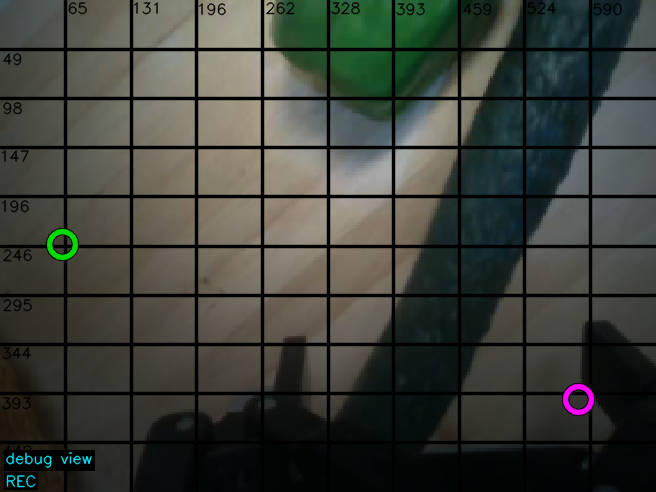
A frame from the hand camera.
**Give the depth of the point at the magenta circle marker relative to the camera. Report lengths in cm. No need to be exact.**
23 centimeters

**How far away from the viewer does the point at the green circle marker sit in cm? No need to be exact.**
27 centimeters

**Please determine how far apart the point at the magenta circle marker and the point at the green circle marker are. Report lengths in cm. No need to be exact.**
22 centimeters

